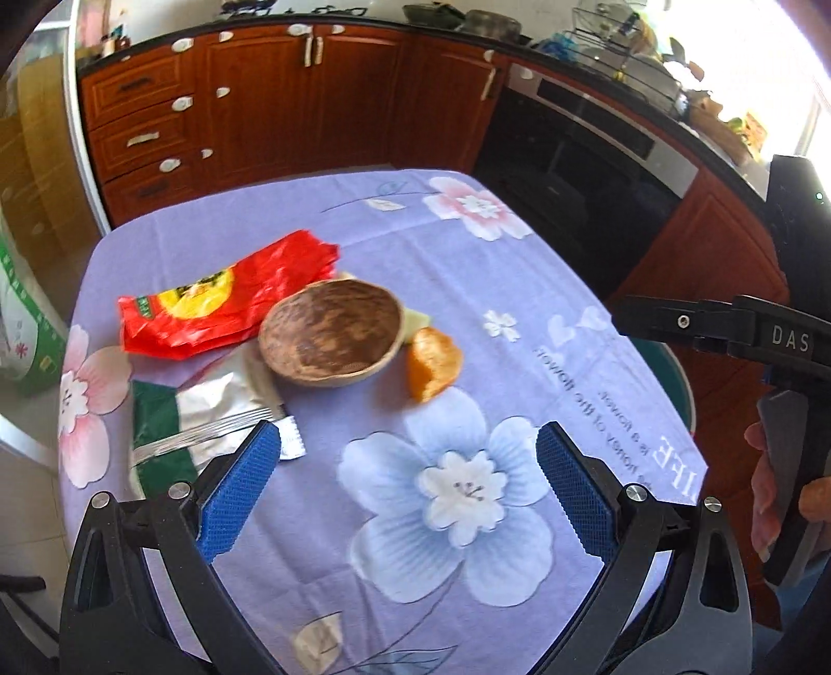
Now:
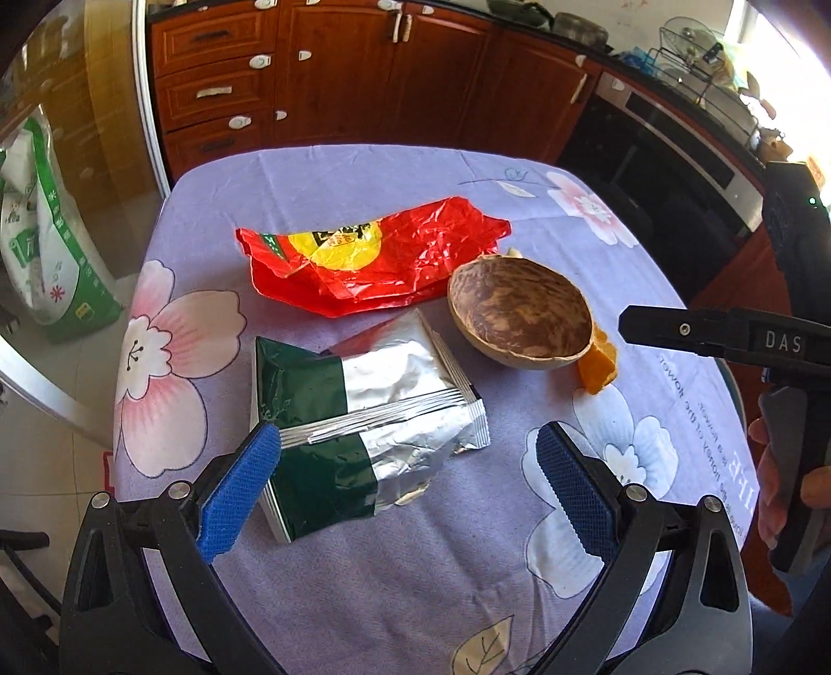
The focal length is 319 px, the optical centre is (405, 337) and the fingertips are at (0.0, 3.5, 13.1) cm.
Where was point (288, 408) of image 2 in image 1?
[145, 431]
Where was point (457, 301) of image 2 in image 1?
[280, 331]
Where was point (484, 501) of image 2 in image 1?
[301, 504]
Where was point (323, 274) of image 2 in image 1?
[170, 327]
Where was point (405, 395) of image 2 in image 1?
[222, 416]
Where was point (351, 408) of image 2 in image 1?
[182, 429]
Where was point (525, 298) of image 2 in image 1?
[357, 316]
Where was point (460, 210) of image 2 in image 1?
[301, 243]
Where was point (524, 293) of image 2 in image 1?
[355, 311]
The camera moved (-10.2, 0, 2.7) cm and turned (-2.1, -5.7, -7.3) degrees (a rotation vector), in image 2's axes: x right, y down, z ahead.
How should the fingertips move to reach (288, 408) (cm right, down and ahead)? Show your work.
Same point in image 1: (145, 431)
Lens distortion: too large to triangulate
Depth by eye ≈ 13.7 cm
Right of the camera ≈ -5.4 cm
Down from the camera ≈ 3.3 cm
Offset = (right, down, depth) − fingertips = (-5.4, 3.3, 13.7) − (0.0, 3.5, 13.1) = (-5.4, -0.2, 0.6) cm
Between the fingers? no
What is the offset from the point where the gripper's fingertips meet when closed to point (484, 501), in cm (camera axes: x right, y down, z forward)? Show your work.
Same point in image 1: (301, 504)
Lens distortion: too large to triangulate
Depth by eye ≈ 15.2 cm
Right of the camera ≈ 4.2 cm
Down from the camera ≈ 8.8 cm
Offset = (right, down, depth) − fingertips = (4.2, 8.8, 15.2) − (0.0, 3.5, 13.1) = (4.2, 5.3, 2.1) cm
Between the fingers? no
